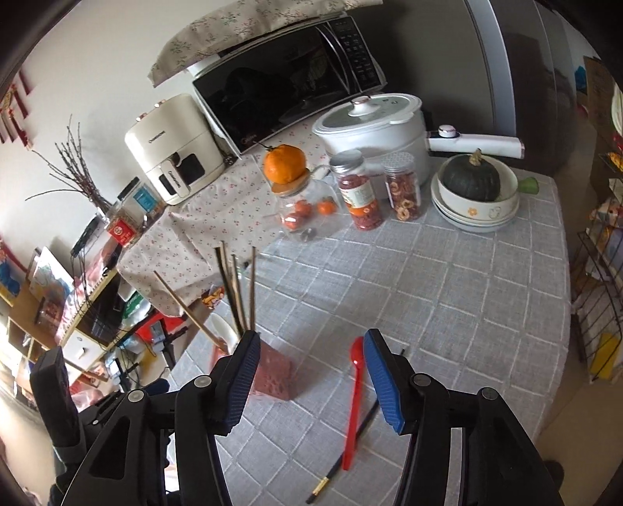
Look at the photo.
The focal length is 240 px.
- Say the depth of the surface at (202, 179). Measure in mm.
- 579 mm
- Say the depth of the surface at (305, 225). Measure in mm.
- 528 mm
- Say the depth of the surface at (366, 473). Measure in mm.
- 208 mm
